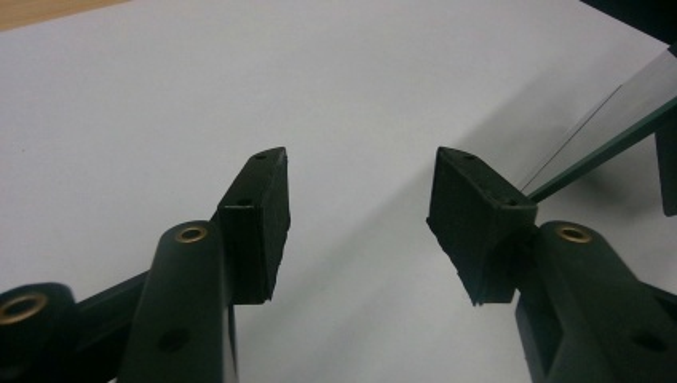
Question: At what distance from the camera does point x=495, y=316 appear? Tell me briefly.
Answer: Estimated at 0.179 metres.

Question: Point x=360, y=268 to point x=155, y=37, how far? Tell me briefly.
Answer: Around 0.232 metres.

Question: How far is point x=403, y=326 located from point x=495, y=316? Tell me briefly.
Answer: roughly 0.051 metres

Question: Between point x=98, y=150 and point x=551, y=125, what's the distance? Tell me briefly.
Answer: Around 0.321 metres.

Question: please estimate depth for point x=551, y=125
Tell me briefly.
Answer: The depth is 0.278 metres.

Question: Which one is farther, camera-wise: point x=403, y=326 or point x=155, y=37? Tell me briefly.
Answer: The farther one is point x=155, y=37.

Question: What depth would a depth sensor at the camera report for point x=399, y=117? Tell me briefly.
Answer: About 0.253 metres.

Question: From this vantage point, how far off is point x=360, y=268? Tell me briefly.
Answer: The depth is 0.181 metres.

